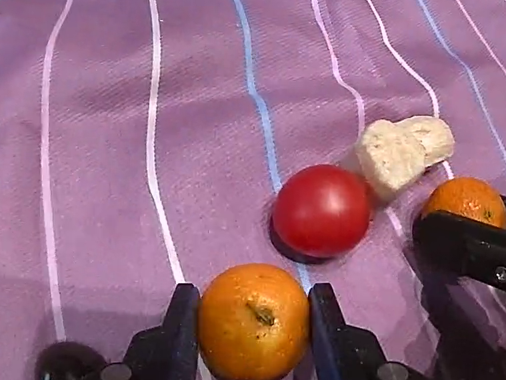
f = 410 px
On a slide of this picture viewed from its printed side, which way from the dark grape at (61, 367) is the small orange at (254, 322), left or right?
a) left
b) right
b) right

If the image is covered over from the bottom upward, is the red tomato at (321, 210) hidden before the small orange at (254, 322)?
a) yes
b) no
b) no

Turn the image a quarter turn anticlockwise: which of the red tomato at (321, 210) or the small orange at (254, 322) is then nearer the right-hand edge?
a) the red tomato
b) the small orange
b) the small orange

